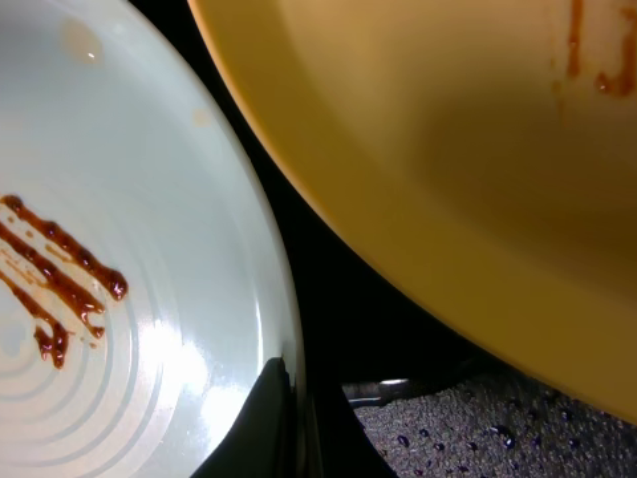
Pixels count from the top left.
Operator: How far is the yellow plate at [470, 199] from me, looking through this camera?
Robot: ~7 centimetres.
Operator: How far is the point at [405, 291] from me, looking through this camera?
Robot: ~7 centimetres.
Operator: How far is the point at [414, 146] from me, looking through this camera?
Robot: ~7 centimetres.
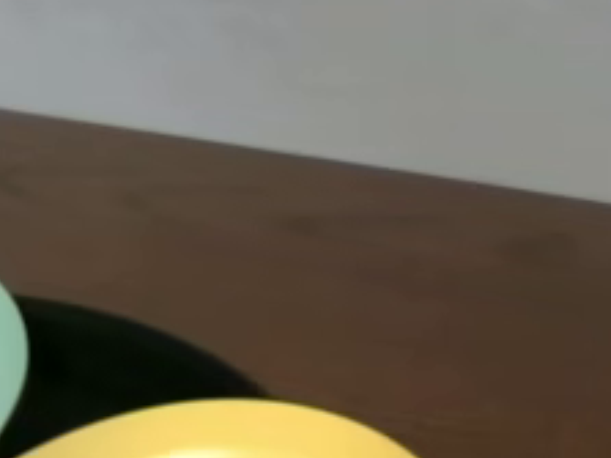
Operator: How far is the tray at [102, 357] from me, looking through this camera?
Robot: ~39 centimetres.
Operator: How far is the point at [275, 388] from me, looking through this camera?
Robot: ~40 centimetres.
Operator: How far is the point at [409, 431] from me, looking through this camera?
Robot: ~37 centimetres.
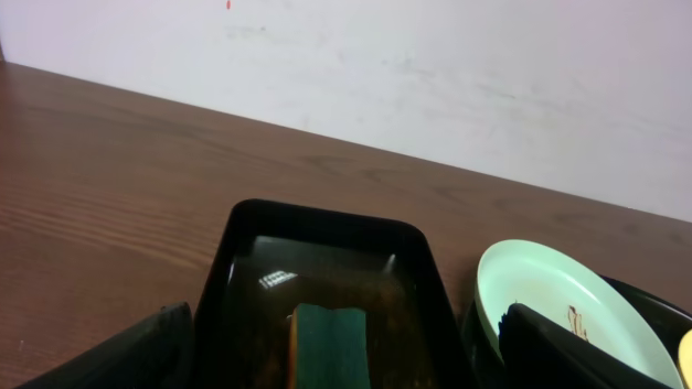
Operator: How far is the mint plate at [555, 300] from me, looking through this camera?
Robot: ~35 centimetres.
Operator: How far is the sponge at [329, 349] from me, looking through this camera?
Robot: ~24 centimetres.
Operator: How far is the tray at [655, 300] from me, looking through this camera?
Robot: ~39 centimetres.
